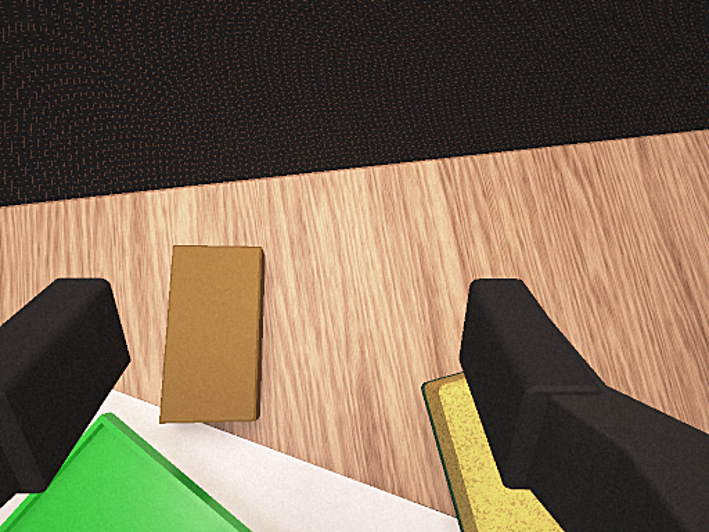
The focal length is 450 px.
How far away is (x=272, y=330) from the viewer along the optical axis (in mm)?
225

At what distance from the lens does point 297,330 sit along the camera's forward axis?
8.90 inches

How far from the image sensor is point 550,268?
0.815ft

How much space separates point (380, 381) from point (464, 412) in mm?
48

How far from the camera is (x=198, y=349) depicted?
19.6 centimetres

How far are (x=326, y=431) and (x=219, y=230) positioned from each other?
114 mm

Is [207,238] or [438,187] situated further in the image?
[438,187]

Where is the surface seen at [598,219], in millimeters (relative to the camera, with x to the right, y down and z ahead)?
(140, -27, 258)

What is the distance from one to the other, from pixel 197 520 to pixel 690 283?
0.29m

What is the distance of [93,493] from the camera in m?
0.20

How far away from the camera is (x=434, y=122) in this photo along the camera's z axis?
1.23 metres

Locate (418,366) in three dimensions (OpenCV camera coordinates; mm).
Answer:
(33, 51, 229)

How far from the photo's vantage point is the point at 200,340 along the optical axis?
197mm

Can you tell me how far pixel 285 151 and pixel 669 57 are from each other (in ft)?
3.92

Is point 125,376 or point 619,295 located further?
point 619,295

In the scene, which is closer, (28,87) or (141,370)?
(141,370)

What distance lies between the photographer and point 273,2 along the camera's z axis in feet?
4.11
